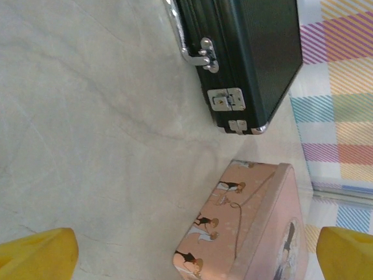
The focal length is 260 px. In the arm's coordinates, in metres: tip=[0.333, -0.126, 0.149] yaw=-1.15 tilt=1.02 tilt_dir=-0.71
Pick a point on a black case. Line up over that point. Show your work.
Black case: pixel (250, 47)
Spot straight below the gripper: (32, 191)
Error right in the image ~ 0.167 m
Error up in the image ~ 0.117 m
Image right, in the arm's axes = (cos(yaw), sin(yaw)) = (cos(-1.15), sin(-1.15)) = (0.408, -0.913)
Image up, in the arm's axes = (-sin(yaw), cos(yaw)) = (0.913, 0.408)
Move = error right * image right + error up * image up = 0.167 * (0.408, -0.913) + 0.117 * (0.913, 0.408) = (0.175, -0.105) m
New position = tip + move = (0.333, -0.126) + (0.175, -0.105) = (0.508, -0.231) m
Length of the move = sqrt(0.175**2 + (-0.105)**2) = 0.204 m
Lined up before moving (within 0.02 m)? 0.204 >= 0.02, so no
